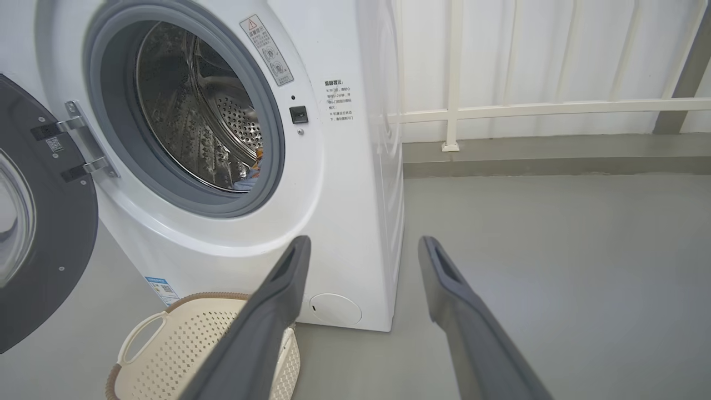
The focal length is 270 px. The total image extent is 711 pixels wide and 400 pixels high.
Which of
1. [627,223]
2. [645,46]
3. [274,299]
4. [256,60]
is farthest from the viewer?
[645,46]

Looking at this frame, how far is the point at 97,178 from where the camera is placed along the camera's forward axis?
0.456m

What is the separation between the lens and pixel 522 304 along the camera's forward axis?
0.555 meters

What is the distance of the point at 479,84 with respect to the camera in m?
0.989

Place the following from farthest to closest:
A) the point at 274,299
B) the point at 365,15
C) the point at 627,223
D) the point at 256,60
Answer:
the point at 627,223, the point at 256,60, the point at 365,15, the point at 274,299

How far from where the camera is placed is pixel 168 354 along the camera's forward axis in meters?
0.500

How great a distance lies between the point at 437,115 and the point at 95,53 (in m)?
0.934

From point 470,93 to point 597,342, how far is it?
842mm

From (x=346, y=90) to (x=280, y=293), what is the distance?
0.895ft

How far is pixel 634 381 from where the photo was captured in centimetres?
40.2

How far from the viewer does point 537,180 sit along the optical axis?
3.129 ft

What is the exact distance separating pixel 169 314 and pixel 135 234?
0.562ft

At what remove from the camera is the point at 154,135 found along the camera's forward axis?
0.490 meters

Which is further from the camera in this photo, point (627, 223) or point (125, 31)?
point (627, 223)

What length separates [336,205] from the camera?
385 millimetres

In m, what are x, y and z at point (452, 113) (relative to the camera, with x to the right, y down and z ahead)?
(0.358, -0.306, 0.996)

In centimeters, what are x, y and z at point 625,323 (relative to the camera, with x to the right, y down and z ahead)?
(50.6, 23.5, 48.5)

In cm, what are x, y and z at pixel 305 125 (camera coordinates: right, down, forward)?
(-6.3, -9.3, 35.1)

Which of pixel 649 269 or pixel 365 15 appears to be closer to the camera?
pixel 365 15

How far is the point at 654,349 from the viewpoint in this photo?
1.427 feet

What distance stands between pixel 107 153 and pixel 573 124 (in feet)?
4.632

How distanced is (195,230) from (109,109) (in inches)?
9.22

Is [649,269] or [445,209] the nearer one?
[649,269]
